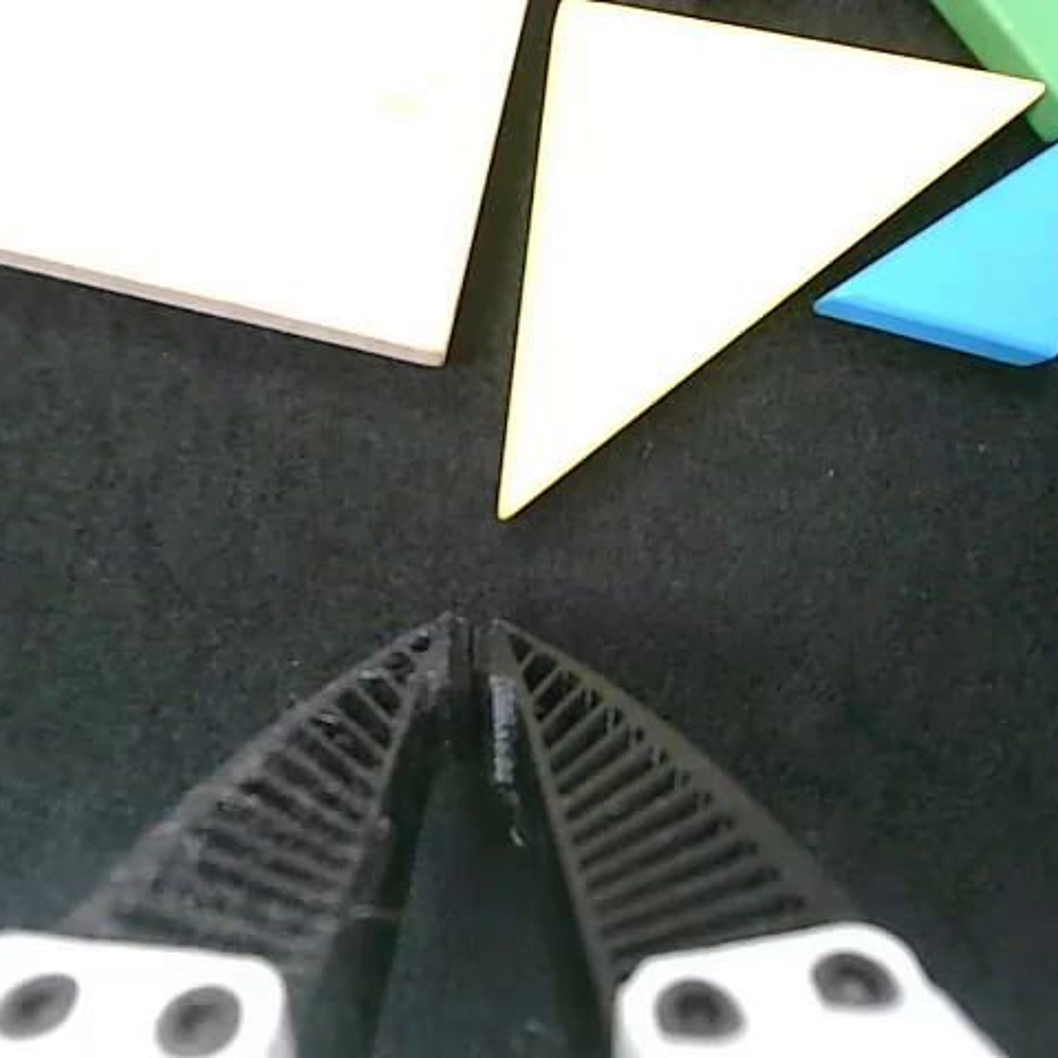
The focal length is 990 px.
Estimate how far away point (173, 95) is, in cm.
13.5
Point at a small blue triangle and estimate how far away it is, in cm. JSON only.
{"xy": [979, 285], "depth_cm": 13.8}
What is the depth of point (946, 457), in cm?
14.2
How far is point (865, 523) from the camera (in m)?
0.141
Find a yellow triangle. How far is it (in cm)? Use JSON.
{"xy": [719, 159], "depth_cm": 13.6}
